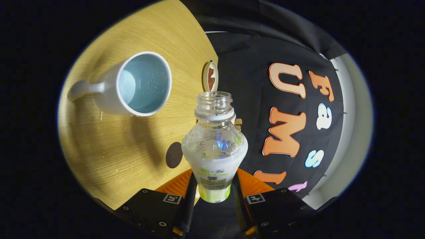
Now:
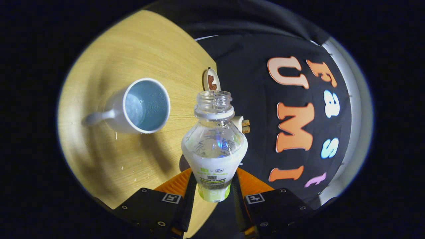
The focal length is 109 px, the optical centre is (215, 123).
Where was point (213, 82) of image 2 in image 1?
[213, 76]
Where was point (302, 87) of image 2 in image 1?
[299, 96]
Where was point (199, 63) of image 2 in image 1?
[202, 54]
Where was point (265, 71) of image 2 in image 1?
[266, 74]
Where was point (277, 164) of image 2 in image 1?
[261, 167]
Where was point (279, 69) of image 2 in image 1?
[279, 74]
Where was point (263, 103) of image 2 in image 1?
[257, 105]
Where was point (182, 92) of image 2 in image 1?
[181, 80]
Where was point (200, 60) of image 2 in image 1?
[204, 51]
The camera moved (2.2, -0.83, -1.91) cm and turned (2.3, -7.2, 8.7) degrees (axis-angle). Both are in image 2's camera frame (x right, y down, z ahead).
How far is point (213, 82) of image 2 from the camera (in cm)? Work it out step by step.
Match in image 1: (213, 76)
Lens distortion: too large to triangulate
Depth by eye ≈ 59.7 cm
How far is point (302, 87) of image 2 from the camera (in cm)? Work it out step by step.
Match in image 1: (299, 96)
Lens distortion: too large to triangulate
Depth by eye ≈ 54.5 cm
